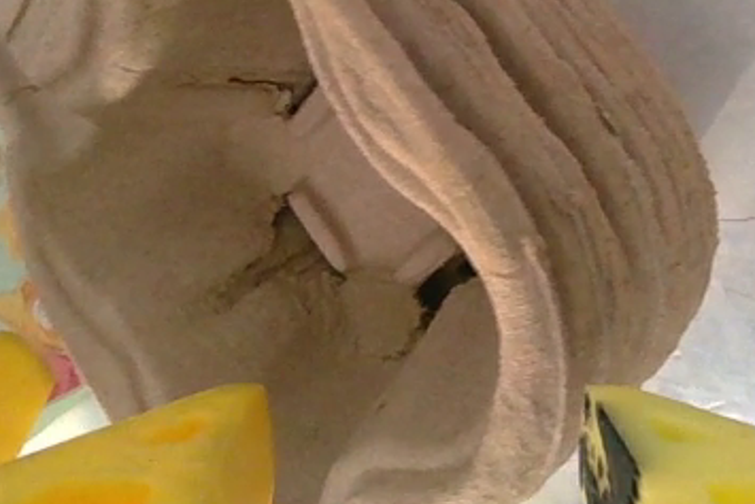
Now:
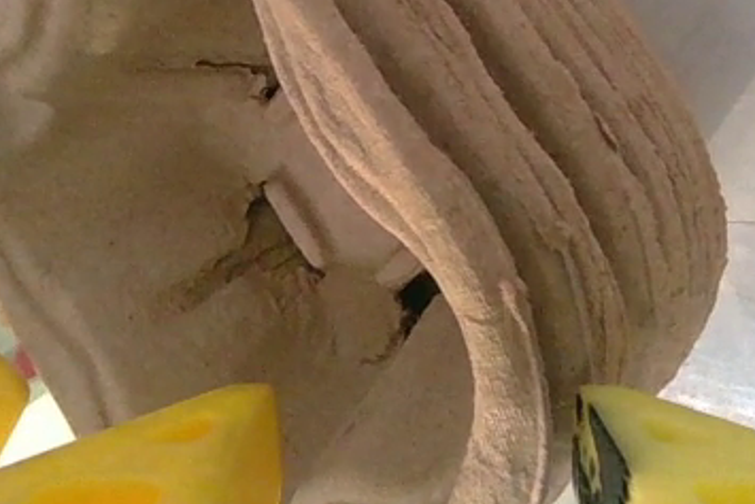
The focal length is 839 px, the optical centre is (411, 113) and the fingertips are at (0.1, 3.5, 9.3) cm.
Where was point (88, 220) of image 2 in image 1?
[126, 230]
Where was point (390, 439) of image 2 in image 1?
[421, 408]
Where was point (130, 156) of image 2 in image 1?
[165, 169]
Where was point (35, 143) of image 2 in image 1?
[77, 158]
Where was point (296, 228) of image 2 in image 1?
[320, 234]
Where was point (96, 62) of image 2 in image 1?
[140, 78]
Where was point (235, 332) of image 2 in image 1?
[264, 332]
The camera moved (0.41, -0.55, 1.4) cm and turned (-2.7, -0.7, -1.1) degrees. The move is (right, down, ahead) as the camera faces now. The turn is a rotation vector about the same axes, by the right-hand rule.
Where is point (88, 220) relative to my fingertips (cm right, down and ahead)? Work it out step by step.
Same point in image 1: (126, 230)
Lens distortion: small
Corrected for the turn = (126, 230) rotated by (2.7, 0.7, 1.1) degrees = (137, 184)
Shift in x = 137 − 88 = 49 px
Pixels from centre = 137 − 411 = -274 px
Depth = (focal length × move right − pixels from centre × move ahead) ÷ shift = (839 × 0.41 − (-274) × 1.4) ÷ 49 = (343.99 − (-383.6)) ÷ 49 = 727.59 ÷ 49 = 14.8 cm
Right of the camera = (x − centre x) × depth ÷ focal length = (88 − 411) × 14.8 ÷ 839 = -5.7 cm
Down from the camera = (y − centre y) × depth ÷ focal length = (220 − 113) × 14.8 ÷ 839 = 1.9 cm
From the fingertips = (right, down, depth) − fingertips = (-5.7, 1.9, 14.8) − (0.1, 3.5, 9.3) = (-5.8, -1.6, 5.5) cm
Between the fingers? no
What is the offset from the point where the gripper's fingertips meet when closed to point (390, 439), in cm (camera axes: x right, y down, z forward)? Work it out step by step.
Same point in image 1: (421, 408)
Lens distortion: small
Corrected for the turn = (421, 408) rotated by (2.7, 0.7, 1.1) degrees = (426, 365)
Shift in y = 365 − 439 = -74 px
Pixels from centre = 365 − 113 = 252 px
Depth = (focal length × move down − pixels from centre × move ahead) ÷ shift = (839 × (-0.55) − 252 × 1.4) ÷ (-74) = (-461.45 − 352.8) ÷ (-74) = -814.25 ÷ (-74) = 11.0 cm
Right of the camera = (x − centre x) × depth ÷ focal length = (390 − 411) × 11.0 ÷ 839 = -0.3 cm
Down from the camera = (y − centre y) × depth ÷ focal length = (439 − 113) × 11.0 ÷ 839 = 4.3 cm
From the fingertips = (right, down, depth) − fingertips = (-0.3, 4.3, 11.0) − (0.1, 3.5, 9.3) = (-0.4, 0.8, 1.7) cm
Between the fingers? maybe
